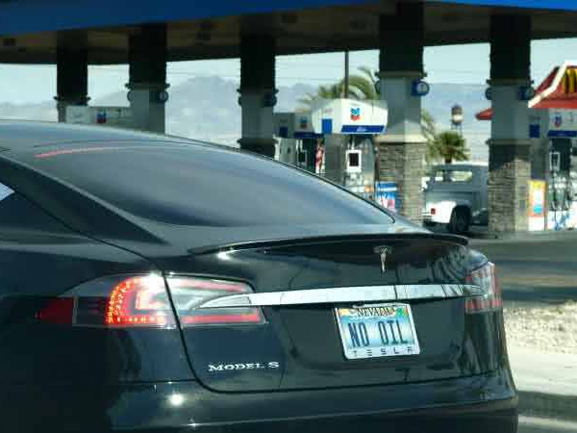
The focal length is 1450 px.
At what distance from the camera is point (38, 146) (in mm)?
5693

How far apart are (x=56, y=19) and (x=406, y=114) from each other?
10.3 metres

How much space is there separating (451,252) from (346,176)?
27270 millimetres

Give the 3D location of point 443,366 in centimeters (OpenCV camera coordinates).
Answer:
(56, 54, 523)

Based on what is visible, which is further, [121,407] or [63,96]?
[63,96]

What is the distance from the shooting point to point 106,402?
4.70m

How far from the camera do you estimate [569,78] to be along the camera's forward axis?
2608 inches

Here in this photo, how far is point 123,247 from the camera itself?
494cm

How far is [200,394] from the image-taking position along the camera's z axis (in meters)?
4.72

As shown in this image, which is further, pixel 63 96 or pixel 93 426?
pixel 63 96

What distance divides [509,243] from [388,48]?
527 cm

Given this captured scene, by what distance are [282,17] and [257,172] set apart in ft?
99.1

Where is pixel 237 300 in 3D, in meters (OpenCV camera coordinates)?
(-0.17, 0.28, 4.82)

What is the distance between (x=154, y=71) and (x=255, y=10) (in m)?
7.81

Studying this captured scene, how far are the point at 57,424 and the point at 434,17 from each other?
106 ft

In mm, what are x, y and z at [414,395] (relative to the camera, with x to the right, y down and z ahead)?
(444, 629, 5066)

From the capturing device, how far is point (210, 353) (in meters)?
4.76

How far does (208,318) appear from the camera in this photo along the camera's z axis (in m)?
4.78

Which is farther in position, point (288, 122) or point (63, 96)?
point (63, 96)

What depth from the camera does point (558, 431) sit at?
28.8ft

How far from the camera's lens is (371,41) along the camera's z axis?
1743 inches

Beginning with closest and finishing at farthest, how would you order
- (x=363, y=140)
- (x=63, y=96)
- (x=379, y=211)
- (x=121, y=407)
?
(x=121, y=407) → (x=379, y=211) → (x=363, y=140) → (x=63, y=96)

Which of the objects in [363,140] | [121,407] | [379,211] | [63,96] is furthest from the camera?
[63,96]
